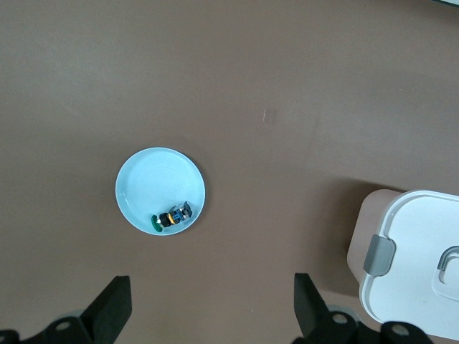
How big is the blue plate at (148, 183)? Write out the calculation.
Actual span: about 18.9 cm
Edge pixels: (115, 191), (205, 191)
Span in the image = 205 - 115 = 90 px
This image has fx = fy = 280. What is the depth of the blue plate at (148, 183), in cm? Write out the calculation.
Depth = focal length * actual span / span in the image = 280 * 18.9 / 90 = 58.8 cm
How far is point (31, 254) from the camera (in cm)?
61.5
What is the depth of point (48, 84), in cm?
56.1
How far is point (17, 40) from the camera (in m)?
0.55
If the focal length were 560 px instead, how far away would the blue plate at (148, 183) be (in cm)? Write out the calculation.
Depth = focal length * actual span / span in the image = 560 * 18.9 / 90 = 117.6 cm
